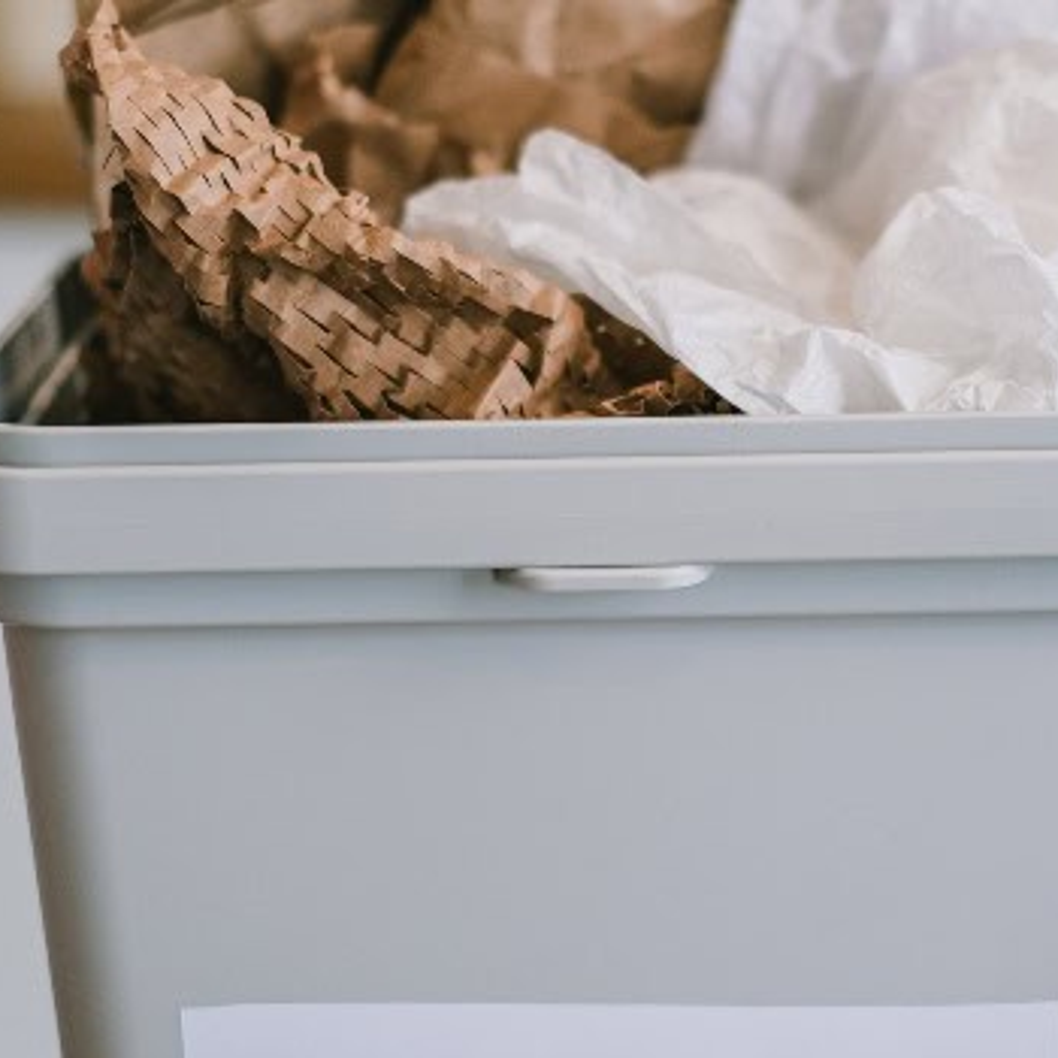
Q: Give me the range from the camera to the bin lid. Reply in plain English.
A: About 68.6 cm from the camera.
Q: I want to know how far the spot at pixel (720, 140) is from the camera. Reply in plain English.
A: It's roughly 86.5 cm from the lens.
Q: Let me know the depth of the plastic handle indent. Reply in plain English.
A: Maybe 69.1 cm.
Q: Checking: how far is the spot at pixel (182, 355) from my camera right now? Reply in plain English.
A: It's roughly 74.8 cm from the lens.
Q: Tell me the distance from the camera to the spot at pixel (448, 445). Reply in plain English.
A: I'd say 68.7 cm.
